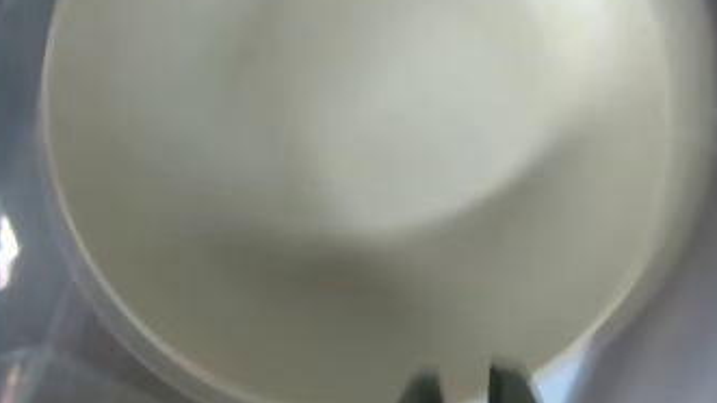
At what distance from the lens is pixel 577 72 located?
23.5 centimetres

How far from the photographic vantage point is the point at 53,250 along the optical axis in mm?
331

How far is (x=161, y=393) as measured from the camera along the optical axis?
1.064 feet

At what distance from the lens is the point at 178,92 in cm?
25.6

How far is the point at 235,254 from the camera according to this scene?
260 mm

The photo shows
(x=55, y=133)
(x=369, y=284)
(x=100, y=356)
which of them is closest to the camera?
(x=55, y=133)

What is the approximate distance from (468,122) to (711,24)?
0.348 ft

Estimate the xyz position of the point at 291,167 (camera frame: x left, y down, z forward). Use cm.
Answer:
(2.4, -1.3, 26.8)

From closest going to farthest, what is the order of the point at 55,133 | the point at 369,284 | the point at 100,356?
1. the point at 55,133
2. the point at 369,284
3. the point at 100,356

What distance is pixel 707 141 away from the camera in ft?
0.86

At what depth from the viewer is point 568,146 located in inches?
9.51

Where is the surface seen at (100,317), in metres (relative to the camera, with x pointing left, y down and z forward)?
(0.111, 0.050, 0.328)

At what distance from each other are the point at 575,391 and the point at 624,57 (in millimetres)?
139

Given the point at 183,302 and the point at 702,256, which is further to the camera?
the point at 702,256

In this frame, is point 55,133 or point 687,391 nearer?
point 55,133

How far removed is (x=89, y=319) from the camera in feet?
1.08

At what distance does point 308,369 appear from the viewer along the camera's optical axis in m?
0.25

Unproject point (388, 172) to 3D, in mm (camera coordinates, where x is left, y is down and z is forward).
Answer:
(-12, -11, 266)

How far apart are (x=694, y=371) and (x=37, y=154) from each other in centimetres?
29.4

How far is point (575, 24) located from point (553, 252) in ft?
0.26

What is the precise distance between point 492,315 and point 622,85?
9.1 cm

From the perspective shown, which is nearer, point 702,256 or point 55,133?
point 55,133

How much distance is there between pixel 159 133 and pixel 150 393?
0.425 feet
